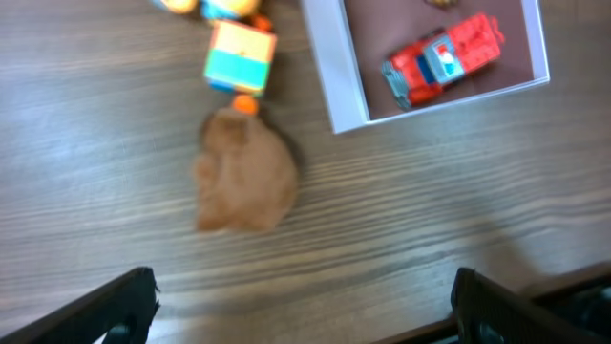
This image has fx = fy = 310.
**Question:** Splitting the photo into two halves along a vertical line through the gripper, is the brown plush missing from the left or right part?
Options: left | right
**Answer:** right

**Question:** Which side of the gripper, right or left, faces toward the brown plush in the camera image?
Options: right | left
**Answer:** left

